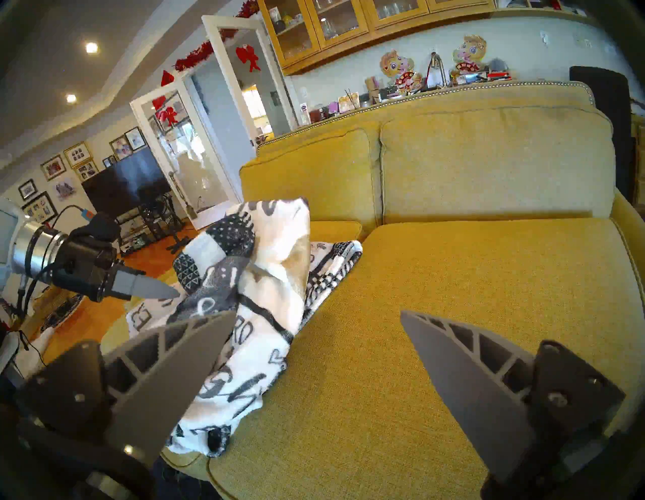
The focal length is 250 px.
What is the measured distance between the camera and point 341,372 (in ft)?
1.027

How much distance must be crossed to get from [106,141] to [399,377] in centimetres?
567.9

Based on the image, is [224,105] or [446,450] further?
[224,105]

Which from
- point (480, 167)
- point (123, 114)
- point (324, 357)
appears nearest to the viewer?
point (324, 357)

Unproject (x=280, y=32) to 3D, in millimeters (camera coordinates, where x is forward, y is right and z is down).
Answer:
(1832, -318, -1835)

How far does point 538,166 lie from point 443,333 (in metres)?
0.653

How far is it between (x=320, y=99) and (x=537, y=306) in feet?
8.342

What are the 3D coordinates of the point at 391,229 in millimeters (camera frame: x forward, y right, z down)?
(615, 185, -45)

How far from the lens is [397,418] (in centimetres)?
24.2

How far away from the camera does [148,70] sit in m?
2.758

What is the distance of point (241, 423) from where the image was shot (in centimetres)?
29.0

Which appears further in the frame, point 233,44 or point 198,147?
point 198,147

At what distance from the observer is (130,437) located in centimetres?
5.1

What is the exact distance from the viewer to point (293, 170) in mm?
884

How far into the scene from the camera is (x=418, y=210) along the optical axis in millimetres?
680

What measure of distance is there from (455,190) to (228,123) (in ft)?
10.982

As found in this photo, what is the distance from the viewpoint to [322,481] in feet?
0.690

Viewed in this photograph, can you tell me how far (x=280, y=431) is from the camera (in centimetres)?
26.9

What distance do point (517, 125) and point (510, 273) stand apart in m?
0.399

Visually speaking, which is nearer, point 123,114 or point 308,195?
point 308,195

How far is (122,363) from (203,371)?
3.1 centimetres

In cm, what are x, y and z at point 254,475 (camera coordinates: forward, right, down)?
(23.1, -7.1, 25.4)

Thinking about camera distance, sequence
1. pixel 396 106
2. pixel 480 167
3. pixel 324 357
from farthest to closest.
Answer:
pixel 396 106 → pixel 480 167 → pixel 324 357
